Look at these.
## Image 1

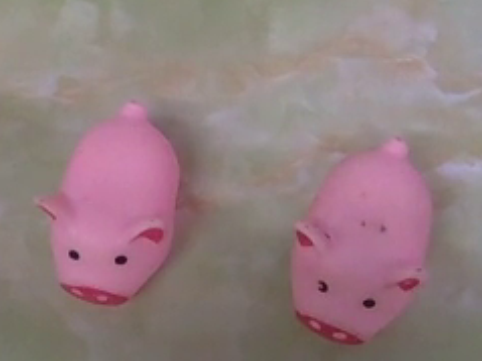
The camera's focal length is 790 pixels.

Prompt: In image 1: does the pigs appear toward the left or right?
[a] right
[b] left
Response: b

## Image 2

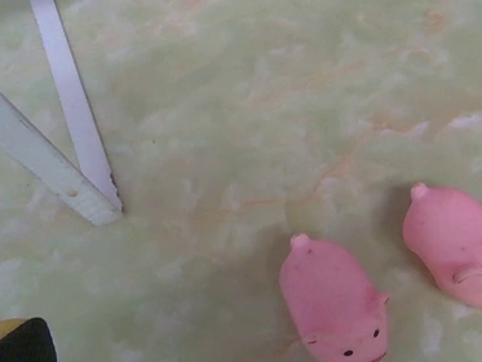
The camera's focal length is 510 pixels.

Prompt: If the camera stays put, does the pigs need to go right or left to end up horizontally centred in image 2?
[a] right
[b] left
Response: b

